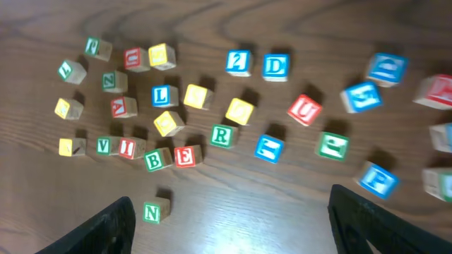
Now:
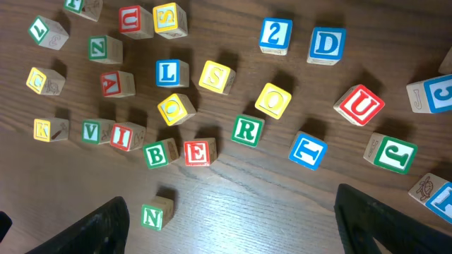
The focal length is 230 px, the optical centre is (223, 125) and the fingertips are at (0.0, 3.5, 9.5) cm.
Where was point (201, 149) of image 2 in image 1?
[187, 153]
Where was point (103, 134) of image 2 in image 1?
[113, 147]
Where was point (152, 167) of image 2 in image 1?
[151, 170]
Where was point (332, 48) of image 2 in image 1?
[279, 68]
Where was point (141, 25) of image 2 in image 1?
[140, 61]
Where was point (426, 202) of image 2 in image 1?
[360, 182]
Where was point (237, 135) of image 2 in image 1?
[214, 140]
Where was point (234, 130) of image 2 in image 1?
[212, 136]
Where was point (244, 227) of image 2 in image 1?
[228, 218]
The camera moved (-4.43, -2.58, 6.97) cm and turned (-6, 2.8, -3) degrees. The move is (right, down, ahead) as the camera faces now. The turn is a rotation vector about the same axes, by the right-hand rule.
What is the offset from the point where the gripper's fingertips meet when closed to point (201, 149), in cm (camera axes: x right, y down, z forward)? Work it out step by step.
Same point in image 1: (187, 153)
Lens distortion: small
With the camera's turn undone = (187, 153) rotated by (6, -2.8, 3) degrees = (175, 127)
Shift in x = 175 - 201 = -26 px
Pixels from centre = 175 - 223 = -48 px
Depth = (focal length * move right - pixels from centre * move ahead) / shift = (230 * (-4.43) - (-48) * 6.97) / (-26) = (-1018.9 - (-334.56)) / (-26) = -684.34 / (-26) = 26.3 cm
Right of the camera = (x - centre x) * depth / focal length = (201 - 223) * 26.3 / 230 = -2.5 cm
Down from the camera = (y - centre y) * depth / focal length = (149 - 125) * 26.3 / 230 = 2.7 cm
Offset = (right, down, depth) - fingertips = (-2.5, 2.7, 26.3) - (0.0, 3.5, 9.5) = (-2.5, -0.8, 16.8) cm
Would the fingertips close on that exact spot? no
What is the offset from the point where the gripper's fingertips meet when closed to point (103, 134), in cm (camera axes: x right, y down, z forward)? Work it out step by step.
Same point in image 1: (113, 147)
Lens distortion: small
With the camera's turn undone = (113, 147) rotated by (6, -2.8, 3) degrees = (99, 117)
Shift in y = 117 - 134 = -17 px
Pixels from centre = 117 - 125 = -8 px
Depth = (focal length * move down - pixels from centre * move ahead) / shift = (230 * (-2.58) - (-8) * 6.97) / (-17) = (-593.4 - (-55.76)) / (-17) = -537.64 / (-17) = 31.6 cm
Right of the camera ~ -16.7 cm
Down from the camera ~ 1.2 cm
Offset = (right, down, depth) - fingertips = (-16.7, 1.2, 31.6) - (0.0, 3.5, 9.5) = (-16.7, -2.3, 22.1) cm
Would the fingertips close on that exact spot? no
